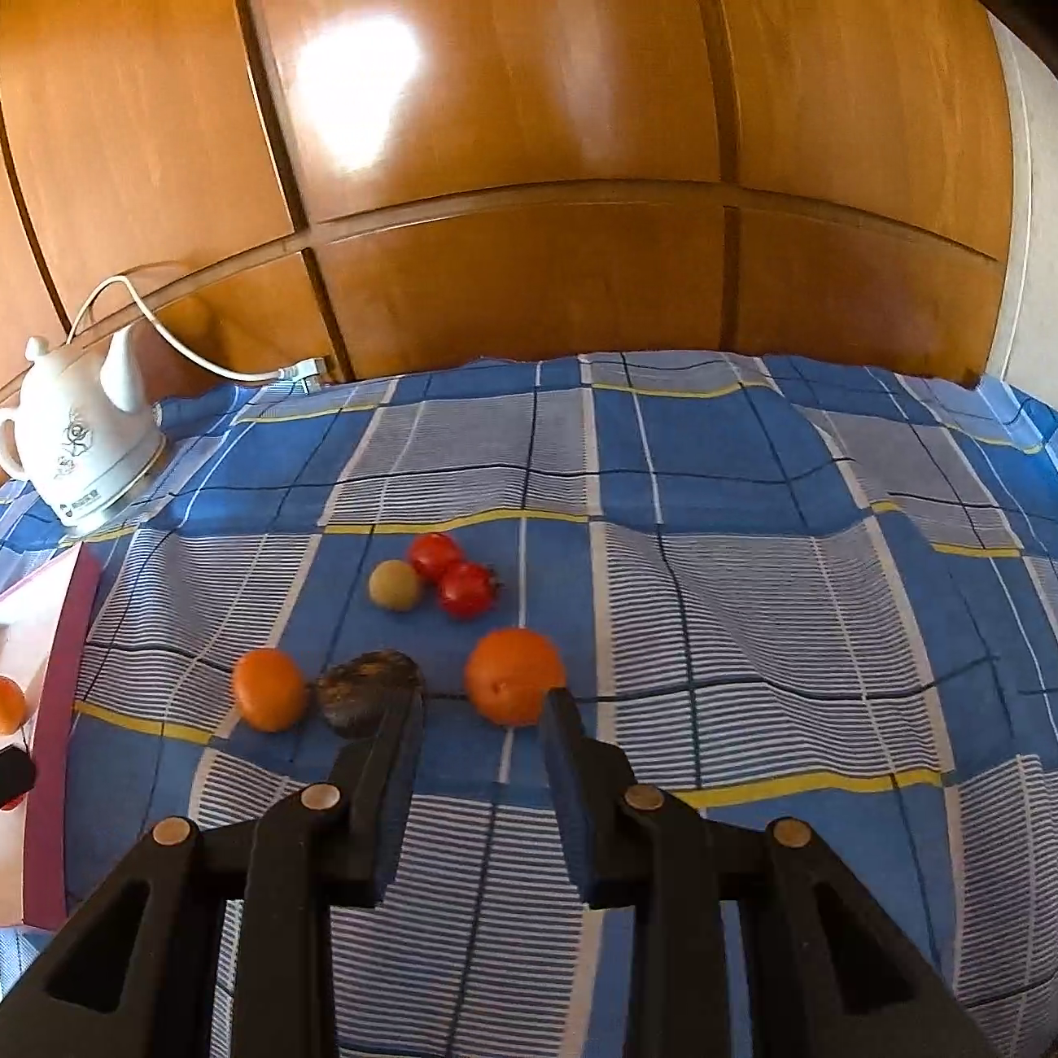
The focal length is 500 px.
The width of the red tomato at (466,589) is 2.7 cm.
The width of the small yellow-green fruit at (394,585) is 2.7 cm.
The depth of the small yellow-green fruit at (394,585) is 24.5 cm.
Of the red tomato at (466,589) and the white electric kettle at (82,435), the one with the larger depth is the white electric kettle.
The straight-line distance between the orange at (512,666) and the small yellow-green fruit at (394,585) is 8.6 cm.
